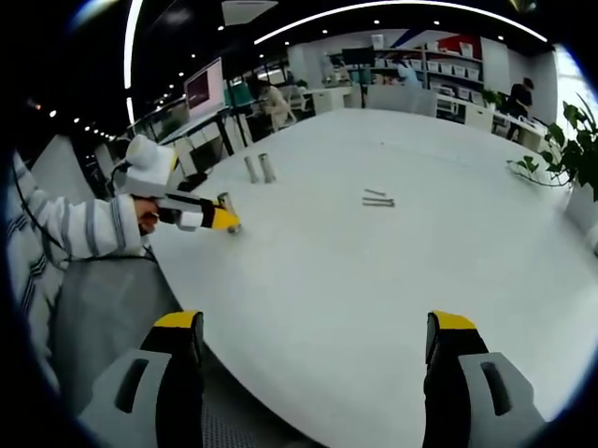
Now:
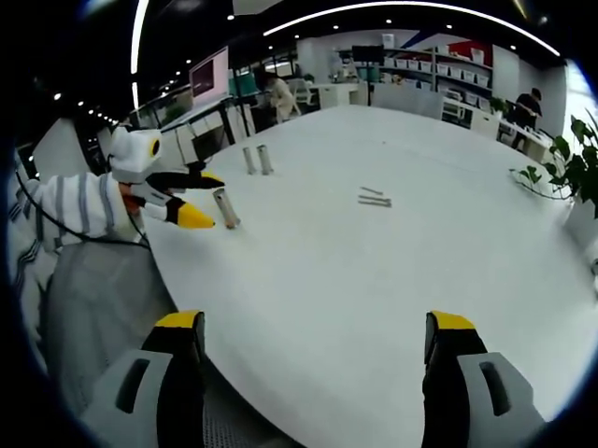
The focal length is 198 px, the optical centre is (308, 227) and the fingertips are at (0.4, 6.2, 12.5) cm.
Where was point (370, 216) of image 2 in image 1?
[373, 217]
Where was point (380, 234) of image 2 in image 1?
[385, 234]
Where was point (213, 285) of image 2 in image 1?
[222, 290]
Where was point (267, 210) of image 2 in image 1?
[272, 216]
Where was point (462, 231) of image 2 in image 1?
[463, 225]
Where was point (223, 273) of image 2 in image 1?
[232, 278]
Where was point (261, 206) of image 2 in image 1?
[266, 213]
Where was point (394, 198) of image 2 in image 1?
[396, 198]
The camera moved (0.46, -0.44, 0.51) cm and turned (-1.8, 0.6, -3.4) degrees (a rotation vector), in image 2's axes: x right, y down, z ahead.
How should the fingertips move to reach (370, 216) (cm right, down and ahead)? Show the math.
Same point in image 1: (373, 217)
Lens distortion: small
Without the rotation = (373, 217) rotated by (1.8, -0.6, 3.4) degrees = (371, 215)
Shift in x = 371 - 370 = 1 px, too small to triangulate
Depth by eye ≈ 27.8 cm
Right of the camera ≈ 9.0 cm
Down from the camera ≈ -1.6 cm
From the fingertips = (right, down, depth) - fingertips = (9.0, -1.6, 27.8) - (0.4, 6.2, 12.5) = (8.6, -7.8, 15.3) cm
Between the fingers? no
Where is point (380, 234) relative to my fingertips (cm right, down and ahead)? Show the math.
Same point in image 1: (385, 234)
Lens distortion: small
Without the rotation = (385, 234) rotated by (1.8, -0.6, 3.4) degrees = (382, 232)
Shift in x = 382 - 380 = 2 px, too small to triangulate
Depth by eye ≈ 25.0 cm
Right of the camera ≈ 9.5 cm
Down from the camera ≈ 0.9 cm
From the fingertips = (right, down, depth) - fingertips = (9.5, 0.9, 25.0) - (0.4, 6.2, 12.5) = (9.1, -5.3, 12.5) cm
Between the fingers? no
